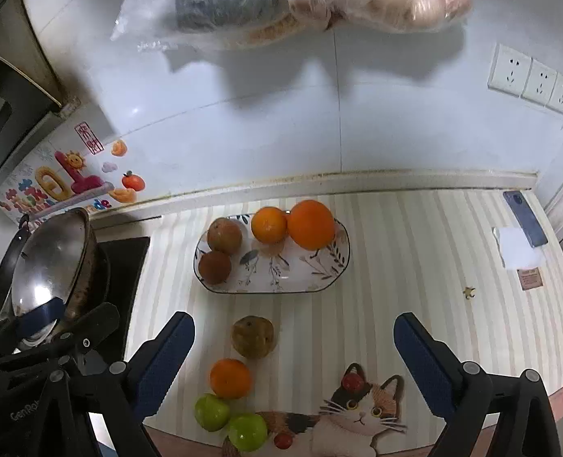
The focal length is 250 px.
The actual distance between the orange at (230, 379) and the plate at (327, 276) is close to 21.8 centimeters.
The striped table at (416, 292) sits 35.8 centimeters from the camera.
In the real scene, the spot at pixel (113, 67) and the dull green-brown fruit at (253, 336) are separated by 46.4 centimeters, point to point.
